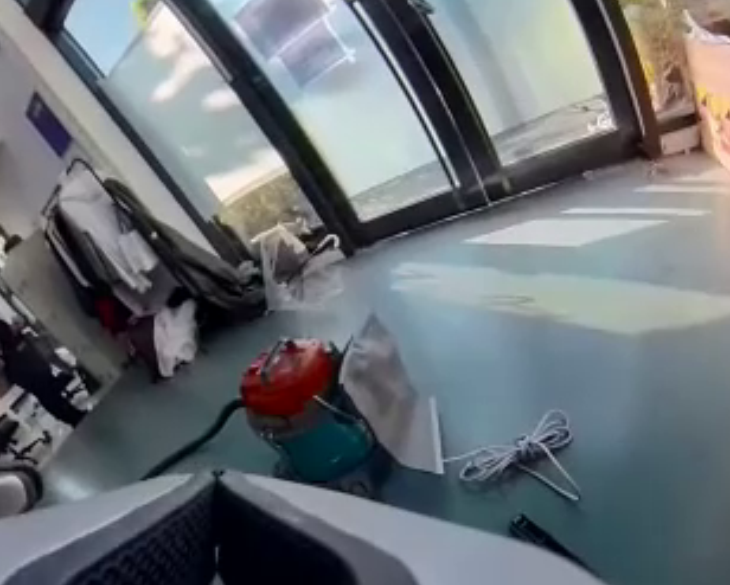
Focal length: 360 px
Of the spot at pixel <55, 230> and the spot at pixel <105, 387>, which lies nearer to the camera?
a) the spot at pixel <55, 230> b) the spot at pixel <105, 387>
a
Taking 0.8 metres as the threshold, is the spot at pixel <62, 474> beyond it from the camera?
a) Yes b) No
a
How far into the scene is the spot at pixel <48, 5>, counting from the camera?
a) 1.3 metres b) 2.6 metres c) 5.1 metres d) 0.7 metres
a
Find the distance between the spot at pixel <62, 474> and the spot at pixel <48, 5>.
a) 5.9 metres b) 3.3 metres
b
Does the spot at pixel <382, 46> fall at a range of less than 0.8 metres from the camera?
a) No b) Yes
a
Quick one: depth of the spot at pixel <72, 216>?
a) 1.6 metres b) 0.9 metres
a
